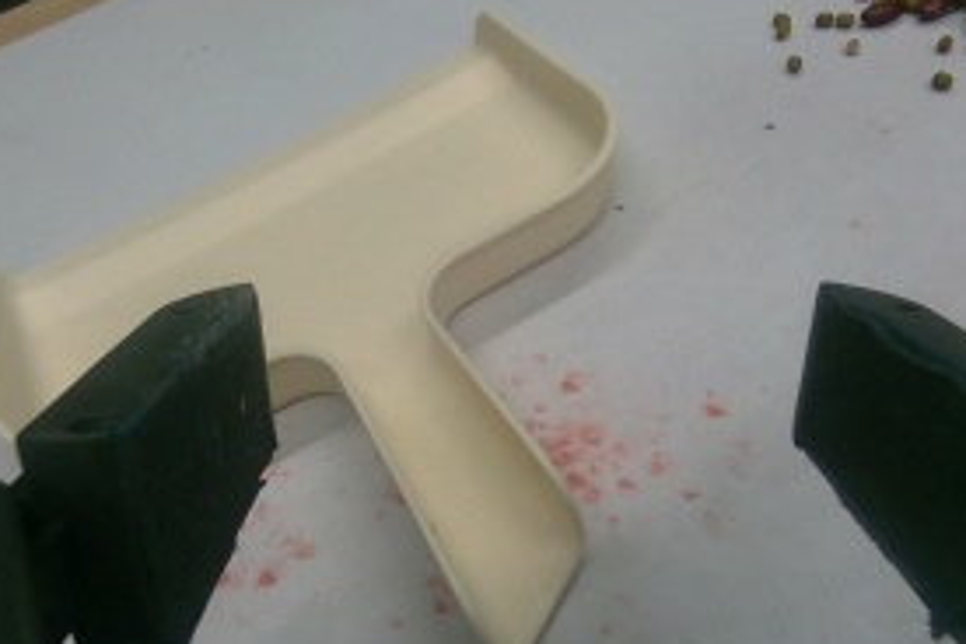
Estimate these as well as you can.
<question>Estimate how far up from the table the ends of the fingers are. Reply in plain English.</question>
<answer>The tips are 2.3 inches up.</answer>
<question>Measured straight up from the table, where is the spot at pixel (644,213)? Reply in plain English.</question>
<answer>Its height is 0.0 inches.</answer>
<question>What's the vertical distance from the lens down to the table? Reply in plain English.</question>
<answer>The camera is at 5.7 inches.</answer>
